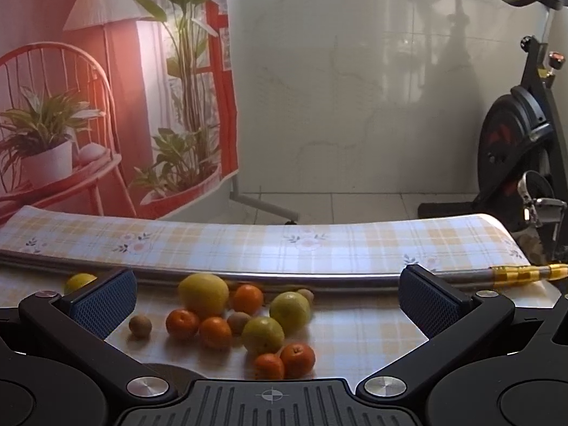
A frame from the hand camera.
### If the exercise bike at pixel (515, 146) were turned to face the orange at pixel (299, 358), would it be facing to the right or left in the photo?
Left.

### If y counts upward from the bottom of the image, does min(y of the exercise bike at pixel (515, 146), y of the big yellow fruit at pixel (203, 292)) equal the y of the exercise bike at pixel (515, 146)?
No.

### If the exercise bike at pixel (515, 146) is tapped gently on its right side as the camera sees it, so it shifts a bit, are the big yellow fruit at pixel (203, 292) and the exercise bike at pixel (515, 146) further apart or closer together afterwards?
Closer together.

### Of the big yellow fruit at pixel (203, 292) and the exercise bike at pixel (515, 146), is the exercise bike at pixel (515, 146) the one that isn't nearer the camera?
Yes.

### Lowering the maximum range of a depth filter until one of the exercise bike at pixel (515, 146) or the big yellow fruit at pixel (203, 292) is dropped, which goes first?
The exercise bike.

